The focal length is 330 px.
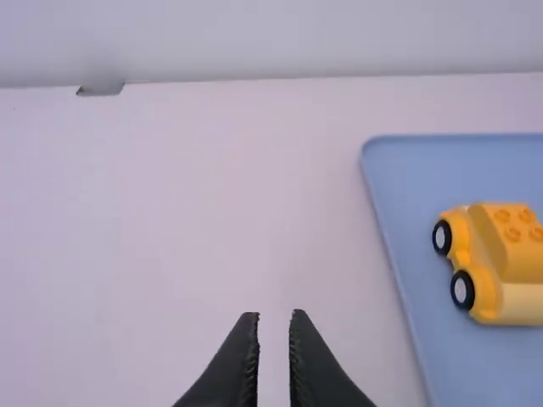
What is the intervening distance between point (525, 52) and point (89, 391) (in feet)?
2.293

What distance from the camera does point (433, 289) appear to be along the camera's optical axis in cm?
25.9

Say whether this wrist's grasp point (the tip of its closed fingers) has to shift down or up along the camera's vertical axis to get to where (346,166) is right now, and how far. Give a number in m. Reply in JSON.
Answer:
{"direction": "up", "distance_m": 0.079}

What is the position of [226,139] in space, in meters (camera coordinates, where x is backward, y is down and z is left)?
(-0.401, -0.082, 0.056)

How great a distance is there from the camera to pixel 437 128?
1.353ft

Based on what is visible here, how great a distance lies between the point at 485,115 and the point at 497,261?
292 mm

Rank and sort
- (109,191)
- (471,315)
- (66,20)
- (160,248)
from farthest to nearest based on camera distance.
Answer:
(66,20) → (109,191) → (160,248) → (471,315)

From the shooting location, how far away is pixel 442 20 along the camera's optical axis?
0.480m

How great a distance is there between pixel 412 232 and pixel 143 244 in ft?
0.792

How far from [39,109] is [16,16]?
0.134 m

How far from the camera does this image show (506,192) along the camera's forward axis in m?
0.330

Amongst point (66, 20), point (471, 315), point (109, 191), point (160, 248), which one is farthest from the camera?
point (66, 20)

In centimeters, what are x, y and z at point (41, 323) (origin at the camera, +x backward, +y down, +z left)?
(-24.8, 8.8, 17.4)

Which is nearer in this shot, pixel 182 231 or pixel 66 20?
pixel 182 231

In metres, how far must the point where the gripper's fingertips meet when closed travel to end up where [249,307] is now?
0.167

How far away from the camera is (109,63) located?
50.6 cm

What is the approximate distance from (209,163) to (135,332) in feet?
0.635

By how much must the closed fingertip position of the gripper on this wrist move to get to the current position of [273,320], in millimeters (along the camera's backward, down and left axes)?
(-153, 49, 0)

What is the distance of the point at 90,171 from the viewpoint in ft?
1.194

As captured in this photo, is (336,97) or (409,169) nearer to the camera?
(409,169)

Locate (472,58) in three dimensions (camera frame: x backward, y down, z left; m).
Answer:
(-0.520, -0.236, -0.315)

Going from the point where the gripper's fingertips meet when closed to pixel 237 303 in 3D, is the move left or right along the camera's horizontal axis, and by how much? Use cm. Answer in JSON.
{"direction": "left", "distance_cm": 2.8}

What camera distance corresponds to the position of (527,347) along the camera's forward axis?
0.746ft

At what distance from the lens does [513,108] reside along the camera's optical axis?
44.2 cm

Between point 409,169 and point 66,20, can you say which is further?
point 66,20

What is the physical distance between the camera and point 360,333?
240mm

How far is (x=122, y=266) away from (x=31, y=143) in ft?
0.790
